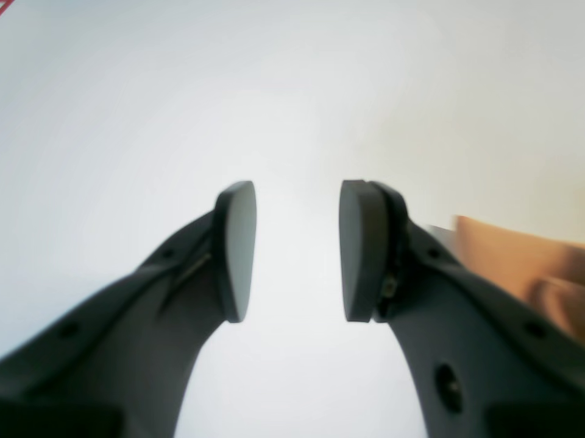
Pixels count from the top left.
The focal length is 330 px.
Q1. If I'm looking through this camera, how far away is the surface at (508, 109)? Use a full sentence.
A1. In this image, the depth of the surface at (508, 109) is roughly 27.3cm.

Q2. which one closer to camera, the surface at (66, 198) or the surface at (407, 79)? Use a full sentence.
A2. The nearer to the camera, of the surface at (66, 198) and the surface at (407, 79), is the surface at (66, 198).

Q3. What's the camera depth reading for the surface at (198, 24)? Use a full sentence.
A3. From the viewpoint of this photo, the surface at (198, 24) is 34.7cm away.

Q4. From where the camera sits, does the surface at (451, 286) lie nearer than the surface at (228, 399)? Answer yes or no.
A4. yes

Q5. Find the depth of the surface at (436, 331). Tell me briefly.
A5. The camera is separated from the surface at (436, 331) by 7.4cm.

